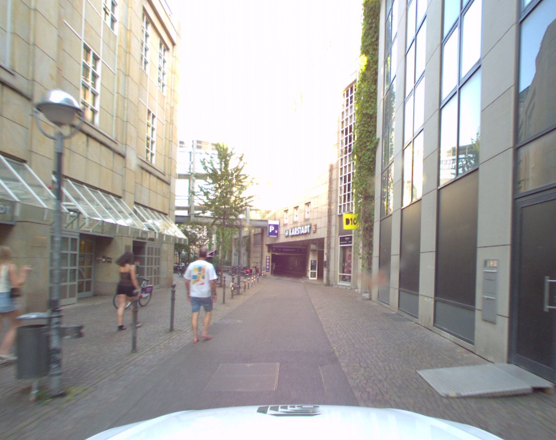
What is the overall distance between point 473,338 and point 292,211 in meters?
26.5

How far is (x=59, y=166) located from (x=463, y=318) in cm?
670

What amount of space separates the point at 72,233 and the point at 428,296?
10730 mm

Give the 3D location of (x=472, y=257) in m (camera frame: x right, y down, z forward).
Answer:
(3.39, 0.66, 6.59)

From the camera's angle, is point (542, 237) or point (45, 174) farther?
point (45, 174)

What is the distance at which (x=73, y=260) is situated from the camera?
40.9 feet

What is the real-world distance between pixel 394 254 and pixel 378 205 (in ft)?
10.6

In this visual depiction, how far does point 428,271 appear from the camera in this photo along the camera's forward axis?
8.63 m

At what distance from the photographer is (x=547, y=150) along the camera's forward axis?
17.3 feet

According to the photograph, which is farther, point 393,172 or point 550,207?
point 393,172

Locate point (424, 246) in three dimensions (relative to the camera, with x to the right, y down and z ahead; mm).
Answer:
(3498, 647, 9087)

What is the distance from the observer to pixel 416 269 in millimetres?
9617

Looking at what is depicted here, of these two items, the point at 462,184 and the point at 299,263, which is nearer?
the point at 462,184

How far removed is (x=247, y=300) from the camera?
52.7ft

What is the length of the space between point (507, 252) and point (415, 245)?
4515 mm

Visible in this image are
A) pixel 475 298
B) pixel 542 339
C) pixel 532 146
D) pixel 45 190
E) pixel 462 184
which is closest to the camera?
pixel 542 339

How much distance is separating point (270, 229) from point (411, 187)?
2499 centimetres

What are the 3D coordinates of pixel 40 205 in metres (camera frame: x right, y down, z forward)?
(-5.39, -0.29, 8.81)

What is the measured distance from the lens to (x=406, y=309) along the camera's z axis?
413 inches

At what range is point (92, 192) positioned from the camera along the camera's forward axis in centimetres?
1326

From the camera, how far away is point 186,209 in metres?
35.7

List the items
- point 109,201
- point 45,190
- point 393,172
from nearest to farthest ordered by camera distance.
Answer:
point 45,190
point 393,172
point 109,201

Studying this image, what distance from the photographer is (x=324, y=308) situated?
12.3 m
